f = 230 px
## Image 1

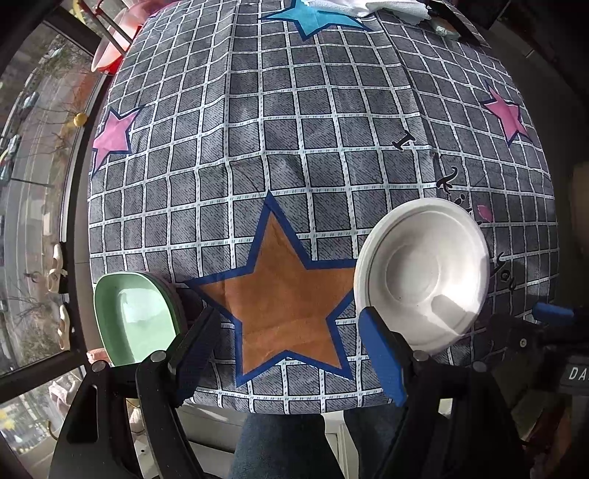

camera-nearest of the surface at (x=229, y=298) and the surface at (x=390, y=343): The surface at (x=390, y=343)
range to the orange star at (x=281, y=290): 233 mm
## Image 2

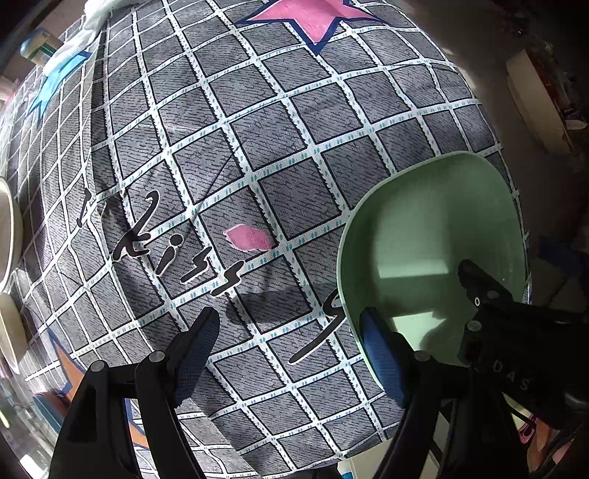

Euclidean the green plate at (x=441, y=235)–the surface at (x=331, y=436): 197 mm
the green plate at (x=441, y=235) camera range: 121 mm
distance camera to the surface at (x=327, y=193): 138 mm
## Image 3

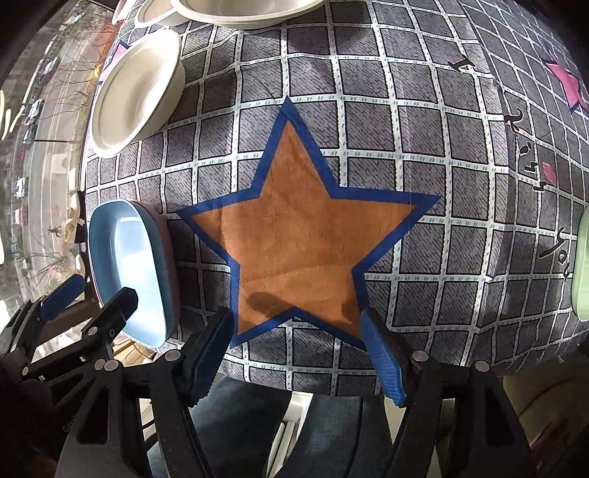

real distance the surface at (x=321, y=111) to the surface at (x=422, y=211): 87 mm
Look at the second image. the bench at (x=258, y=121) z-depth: 132 mm
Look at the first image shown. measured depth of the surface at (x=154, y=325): 246 mm
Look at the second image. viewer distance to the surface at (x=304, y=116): 133 mm
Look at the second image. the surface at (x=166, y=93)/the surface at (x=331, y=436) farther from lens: The surface at (x=331, y=436)
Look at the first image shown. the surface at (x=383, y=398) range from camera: 215 mm
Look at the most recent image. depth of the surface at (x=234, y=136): 137 mm
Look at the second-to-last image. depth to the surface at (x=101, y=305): 139 mm
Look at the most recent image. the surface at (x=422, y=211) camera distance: 119 mm
